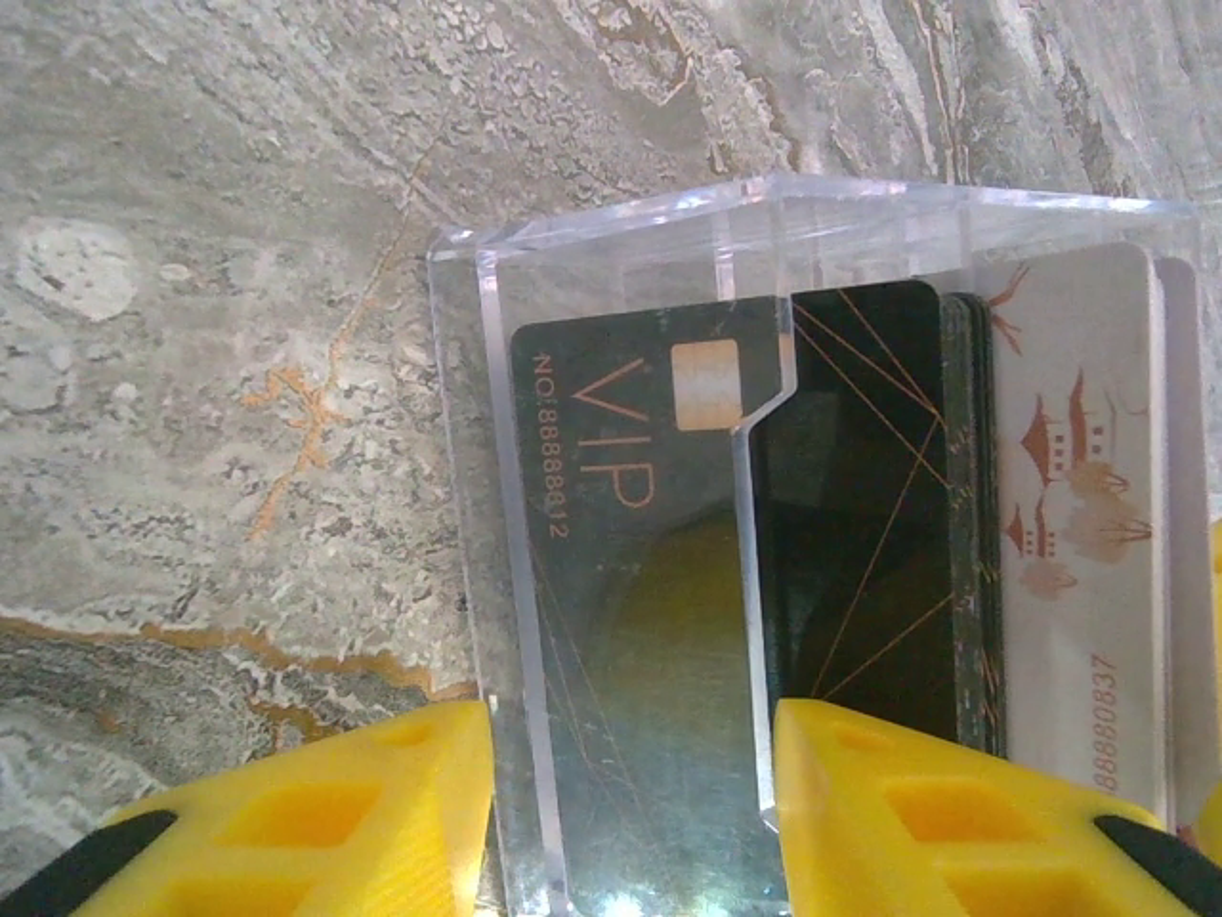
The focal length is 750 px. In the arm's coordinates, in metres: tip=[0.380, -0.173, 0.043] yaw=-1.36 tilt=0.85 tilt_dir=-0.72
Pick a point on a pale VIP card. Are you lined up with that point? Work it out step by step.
Pale VIP card: pixel (1075, 316)
Where the gripper would land if lowered vertically: (564, 715)
Offset right in the picture ~ 0.036 m
Offset up in the picture ~ 0.053 m
Picture right, in the arm's axes = (cos(yaw), sin(yaw)) = (cos(-1.36), sin(-1.36)) = (0.209, -0.978)
Picture up, in the arm's axes = (-sin(yaw), cos(yaw)) = (0.978, 0.209)
Move = offset right * picture right + offset up * picture up = 0.036 * (0.209, -0.978) + 0.053 * (0.978, 0.209) = (0.059, -0.024) m
Target = tip + move = (0.380, -0.173) + (0.059, -0.024) = (0.439, -0.197) m
Length of the move = sqrt(0.059**2 + (-0.024)**2) = 0.064 m
Lined up (within 0.02 m)? 0.064 >= 0.02, so no
